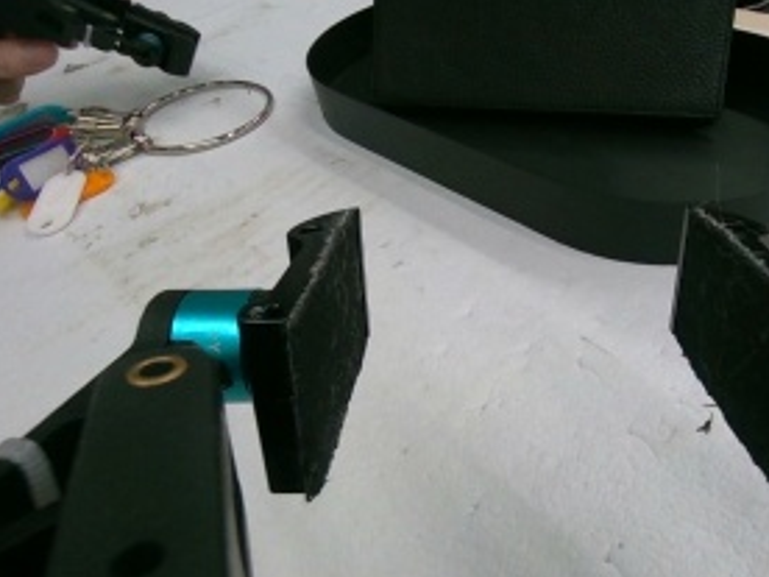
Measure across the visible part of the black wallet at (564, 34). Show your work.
Real size ~ 18.0 cm
Edges: (374, 34), (728, 34)
Apparent size = 728 - 374 = 354 px
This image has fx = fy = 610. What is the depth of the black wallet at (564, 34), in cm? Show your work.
Depth = focal length * real size / apparent size = 610 * 18.0 / 354 = 31.0 cm
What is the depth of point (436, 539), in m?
0.164
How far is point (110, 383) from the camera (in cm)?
6.9
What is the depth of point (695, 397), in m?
0.186
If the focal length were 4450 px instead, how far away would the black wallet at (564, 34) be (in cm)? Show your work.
Depth = focal length * real size / apparent size = 4450 * 18.0 / 354 = 226.3 cm
